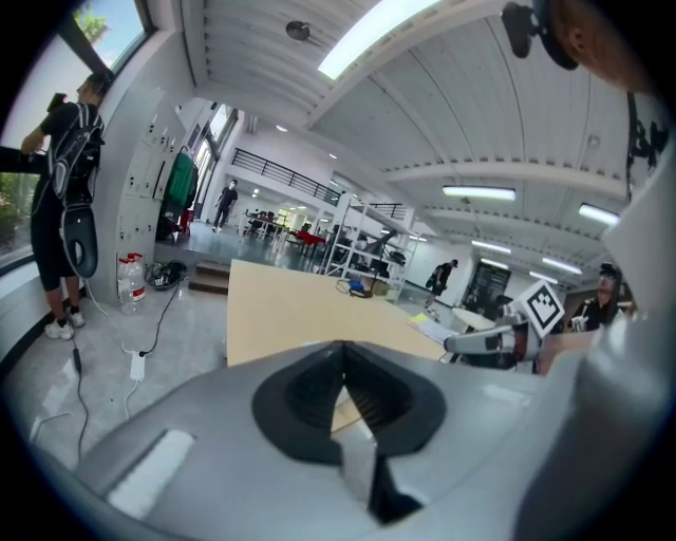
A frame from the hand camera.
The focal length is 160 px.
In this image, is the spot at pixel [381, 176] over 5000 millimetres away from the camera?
No.
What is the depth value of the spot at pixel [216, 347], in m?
0.964 metres.
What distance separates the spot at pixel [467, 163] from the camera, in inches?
68.7 inches.
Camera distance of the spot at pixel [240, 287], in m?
0.574 metres.
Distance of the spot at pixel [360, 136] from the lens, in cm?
216.6 centimetres.
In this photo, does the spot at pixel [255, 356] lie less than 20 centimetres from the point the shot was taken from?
No.
